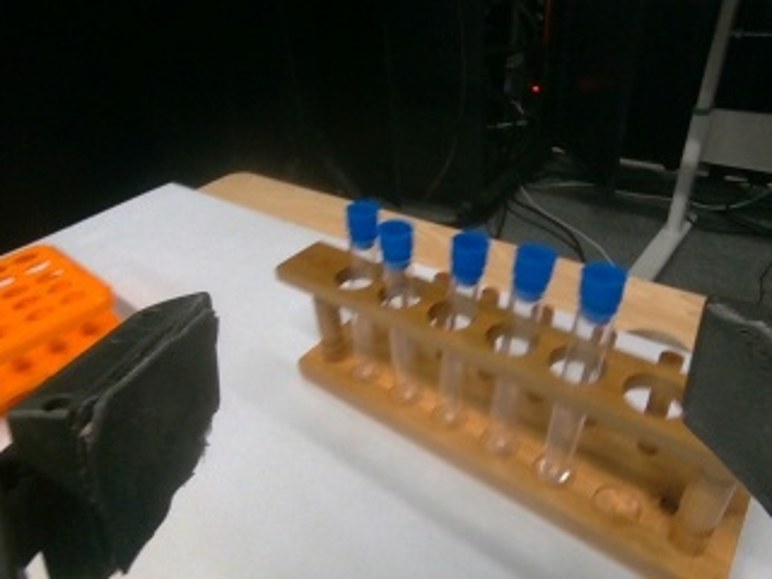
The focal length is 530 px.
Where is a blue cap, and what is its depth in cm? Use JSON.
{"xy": [601, 283], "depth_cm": 18.6}
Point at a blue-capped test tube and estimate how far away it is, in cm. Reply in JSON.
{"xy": [534, 256], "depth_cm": 20.4}
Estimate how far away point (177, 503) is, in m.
0.27
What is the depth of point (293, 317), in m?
0.39
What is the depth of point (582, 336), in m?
0.20
